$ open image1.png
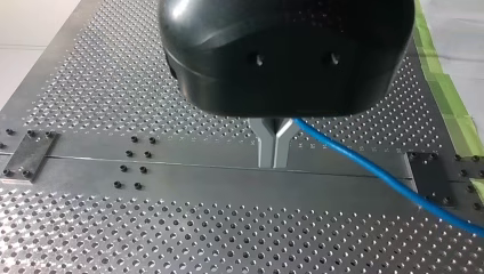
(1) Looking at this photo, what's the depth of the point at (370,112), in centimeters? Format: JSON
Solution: {"estimate_cm": 62.8}
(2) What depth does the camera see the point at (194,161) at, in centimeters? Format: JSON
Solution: {"estimate_cm": 55.2}
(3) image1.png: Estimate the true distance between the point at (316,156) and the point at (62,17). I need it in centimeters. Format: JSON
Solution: {"estimate_cm": 167.2}
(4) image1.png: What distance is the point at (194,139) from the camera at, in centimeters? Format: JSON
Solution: {"estimate_cm": 58.2}
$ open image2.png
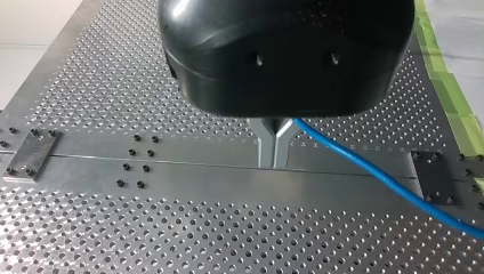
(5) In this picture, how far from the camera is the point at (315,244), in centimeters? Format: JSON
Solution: {"estimate_cm": 46.3}
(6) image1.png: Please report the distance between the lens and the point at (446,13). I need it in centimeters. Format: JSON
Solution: {"estimate_cm": 85.8}
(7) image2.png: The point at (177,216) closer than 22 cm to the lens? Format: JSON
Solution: {"estimate": false}
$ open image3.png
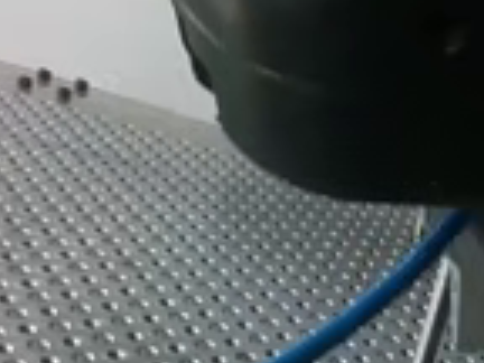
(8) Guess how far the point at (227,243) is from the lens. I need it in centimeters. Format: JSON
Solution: {"estimate_cm": 59.2}
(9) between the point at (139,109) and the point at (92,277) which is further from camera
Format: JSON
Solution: {"estimate": "point at (139,109)"}
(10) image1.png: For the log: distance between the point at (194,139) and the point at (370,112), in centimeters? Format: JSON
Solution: {"estimate_cm": 31.8}
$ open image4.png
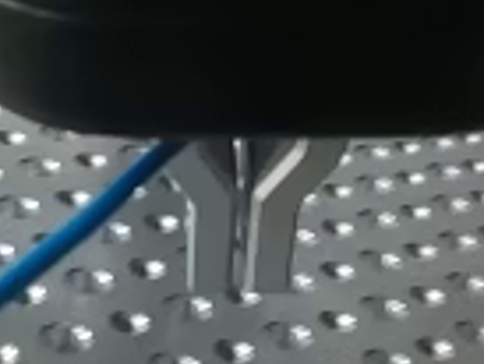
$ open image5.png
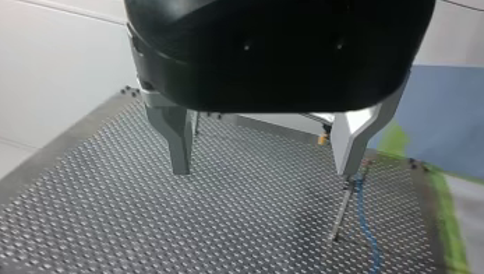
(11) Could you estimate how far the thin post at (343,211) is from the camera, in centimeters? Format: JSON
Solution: {"estimate_cm": 73.6}
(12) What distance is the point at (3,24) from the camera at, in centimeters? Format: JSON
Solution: {"estimate_cm": 170.0}
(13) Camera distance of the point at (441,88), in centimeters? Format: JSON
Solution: {"estimate_cm": 139.0}
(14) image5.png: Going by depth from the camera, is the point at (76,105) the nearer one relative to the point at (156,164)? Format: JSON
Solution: {"estimate": false}
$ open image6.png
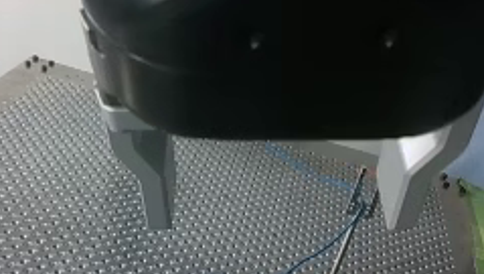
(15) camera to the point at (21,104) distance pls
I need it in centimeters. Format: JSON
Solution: {"estimate_cm": 98.5}
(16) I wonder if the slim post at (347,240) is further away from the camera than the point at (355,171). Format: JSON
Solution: {"estimate": false}
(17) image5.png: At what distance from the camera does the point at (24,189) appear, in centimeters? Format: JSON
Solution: {"estimate_cm": 72.5}
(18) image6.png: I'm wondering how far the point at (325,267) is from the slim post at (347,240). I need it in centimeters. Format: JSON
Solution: {"estimate_cm": 7.4}
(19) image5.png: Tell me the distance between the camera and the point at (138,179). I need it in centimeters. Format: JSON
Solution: {"estimate_cm": 80.9}
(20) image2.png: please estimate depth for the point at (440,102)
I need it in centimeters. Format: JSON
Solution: {"estimate_cm": 64.1}
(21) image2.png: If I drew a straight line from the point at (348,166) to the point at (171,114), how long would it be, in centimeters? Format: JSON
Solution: {"estimate_cm": 31.3}
